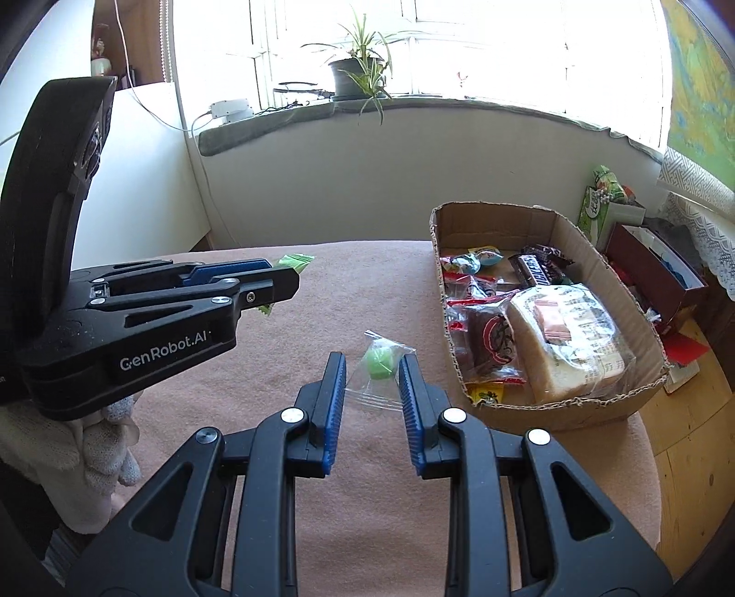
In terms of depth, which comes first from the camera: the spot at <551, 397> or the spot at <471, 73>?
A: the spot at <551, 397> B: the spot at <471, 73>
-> A
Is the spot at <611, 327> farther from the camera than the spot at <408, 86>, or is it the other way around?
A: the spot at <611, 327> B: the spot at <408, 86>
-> B
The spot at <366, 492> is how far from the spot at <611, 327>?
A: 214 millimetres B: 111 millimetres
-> A
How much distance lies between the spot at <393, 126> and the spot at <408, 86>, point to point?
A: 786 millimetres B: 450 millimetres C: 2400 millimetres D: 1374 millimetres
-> A
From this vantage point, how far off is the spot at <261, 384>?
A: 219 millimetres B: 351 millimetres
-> A
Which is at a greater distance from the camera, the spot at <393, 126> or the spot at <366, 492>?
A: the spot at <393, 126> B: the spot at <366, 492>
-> A
